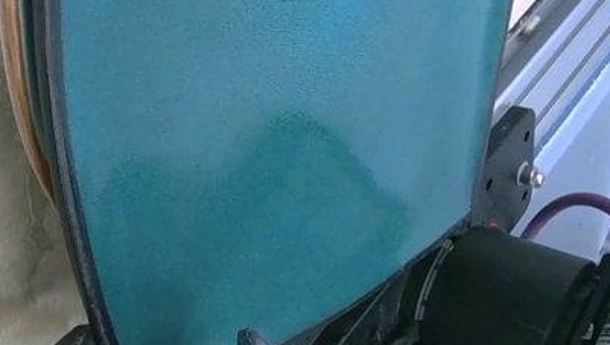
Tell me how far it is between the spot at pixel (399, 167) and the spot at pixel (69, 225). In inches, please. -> 4.8
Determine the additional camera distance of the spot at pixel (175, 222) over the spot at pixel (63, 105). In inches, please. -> 1.2
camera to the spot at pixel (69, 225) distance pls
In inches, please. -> 4.6
